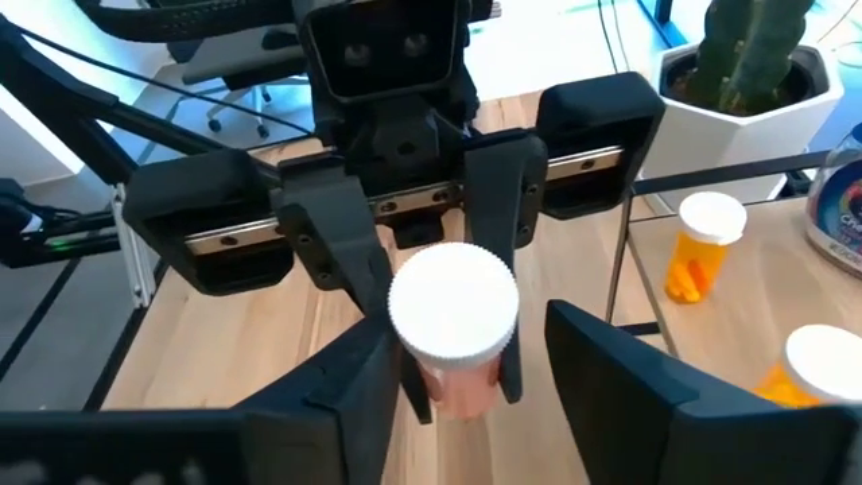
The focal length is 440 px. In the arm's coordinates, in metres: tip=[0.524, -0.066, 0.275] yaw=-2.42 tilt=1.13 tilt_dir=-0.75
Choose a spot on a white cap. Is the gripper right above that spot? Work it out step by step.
White cap: pixel (453, 290)
Where the gripper would land: (482, 317)
Offset right in the picture ≈ -0.005 m
Offset up in the picture ≈ -0.002 m
Picture right, in the arm's axes = (cos(yaw), sin(yaw)) = (cos(-2.42), sin(-2.42)) = (-0.751, -0.661)
Picture up, in the arm's axes = (-sin(yaw), cos(yaw)) = (0.661, -0.751)
Move = offset right × picture right + offset up × picture up = -0.005 × (-0.751, -0.661) + (-0.002) × (0.661, -0.751) = (0.002, 0.005) m
Goal = tip + move = (0.524, -0.066) + (0.002, 0.005) = (0.526, -0.061) m
Length of the move = √(0.002² + 0.005²) = 0.005 m
Lined up (within 0.02 m)? 0.005 < 0.02, so yes
